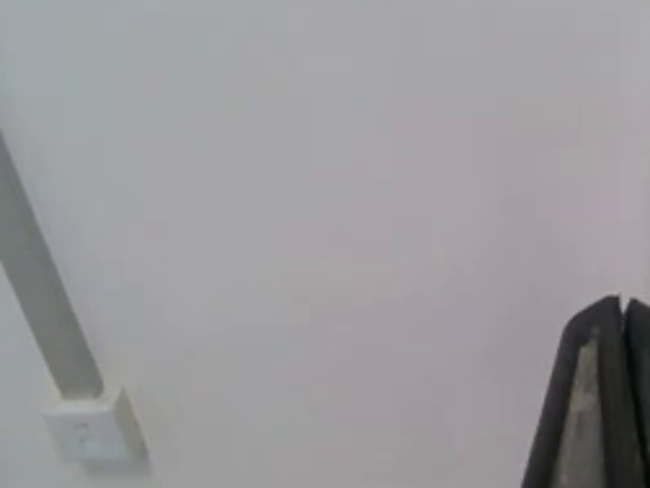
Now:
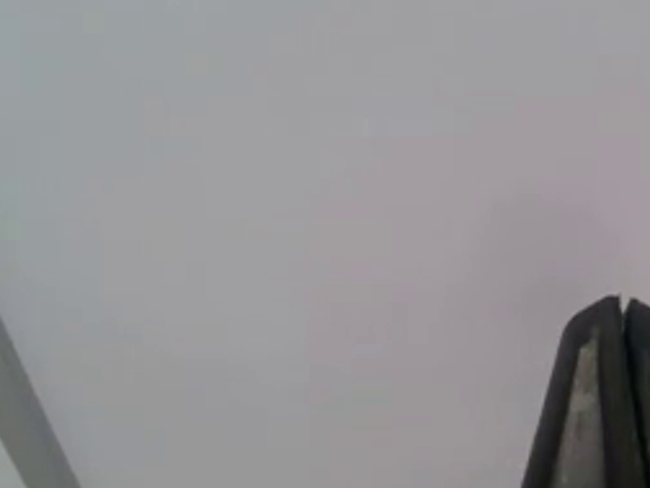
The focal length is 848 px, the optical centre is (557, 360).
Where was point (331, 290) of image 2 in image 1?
[329, 100]
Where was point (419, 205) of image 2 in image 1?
[415, 6]
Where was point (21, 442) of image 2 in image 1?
[22, 264]
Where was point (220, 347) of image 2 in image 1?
[219, 162]
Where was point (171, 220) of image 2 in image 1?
[171, 19]
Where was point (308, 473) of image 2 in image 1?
[306, 308]
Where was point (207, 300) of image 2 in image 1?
[207, 109]
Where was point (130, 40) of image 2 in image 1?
out of view
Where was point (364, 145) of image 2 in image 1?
out of view
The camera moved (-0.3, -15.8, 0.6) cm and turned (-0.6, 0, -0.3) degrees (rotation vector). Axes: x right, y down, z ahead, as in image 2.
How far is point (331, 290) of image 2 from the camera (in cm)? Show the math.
Match in image 1: (329, 100)
Lens distortion: small
Without the rotation = (329, 100) rotated by (0.6, 0, 0.3) degrees = (330, 89)
Disparity in y = 89 - 290 = -201 px
Pixels from centre = 89 - 360 = -271 px
Depth = (focal length * move down - pixels from centre * move ahead) / disparity = (848 * (-15.8) - (-271) * 0.6) / (-201) = (-13398.4 - (-162.6)) / (-201) = -13235.8 / (-201) = 65.8 cm
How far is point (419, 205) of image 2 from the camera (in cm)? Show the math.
Match in image 1: (415, 6)
Lens distortion: small
Without the rotation = (415, 6) rotated by (0.6, 0, 0.3) degrees = (416, -5)
Disparity in y = -5 - 205 = -210 px
Pixels from centre = -5 - 360 = -365 px
Depth = (focal length * move down - pixels from centre * move ahead) / disparity = (848 * (-15.8) - (-365) * 0.6) / (-210) = (-13398.4 - (-219)) / (-210) = -13179.4 / (-210) = 62.8 cm
